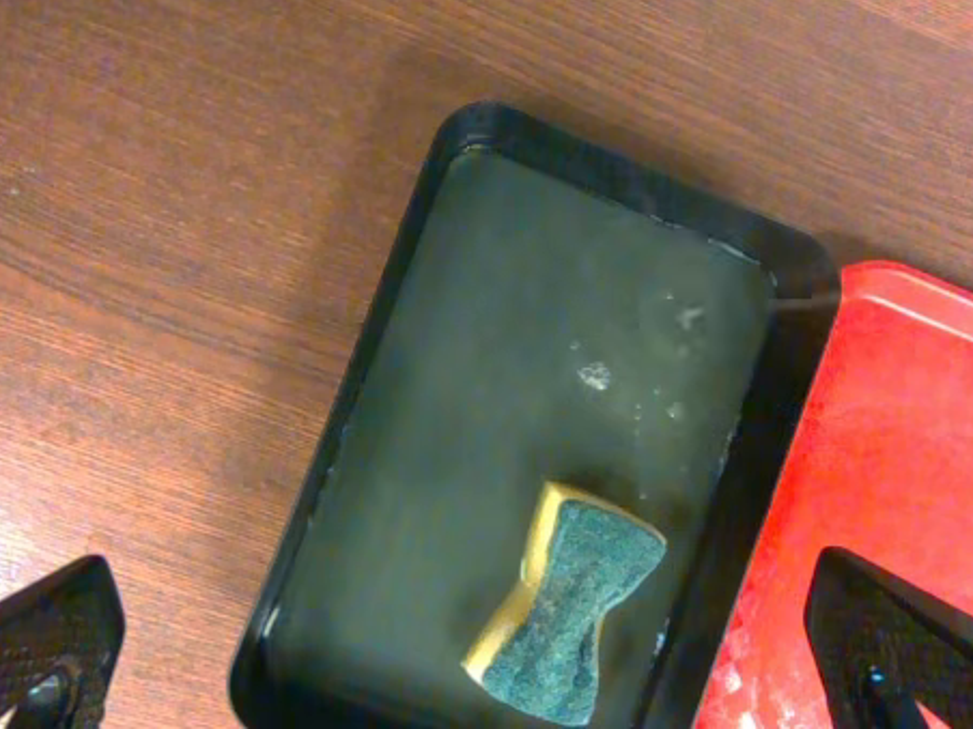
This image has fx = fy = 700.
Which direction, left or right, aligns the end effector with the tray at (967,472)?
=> right
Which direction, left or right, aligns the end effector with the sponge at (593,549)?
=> right
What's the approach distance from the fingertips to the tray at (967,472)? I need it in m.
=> 0.215 metres
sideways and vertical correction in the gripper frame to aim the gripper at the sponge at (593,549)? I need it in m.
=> right: 0.053 metres and down: 0.138 metres
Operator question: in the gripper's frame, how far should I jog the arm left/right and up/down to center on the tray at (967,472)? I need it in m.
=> right: 0.252 metres and down: 0.140 metres
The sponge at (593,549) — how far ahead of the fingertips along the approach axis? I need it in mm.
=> 159 millimetres
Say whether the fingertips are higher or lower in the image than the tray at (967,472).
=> lower
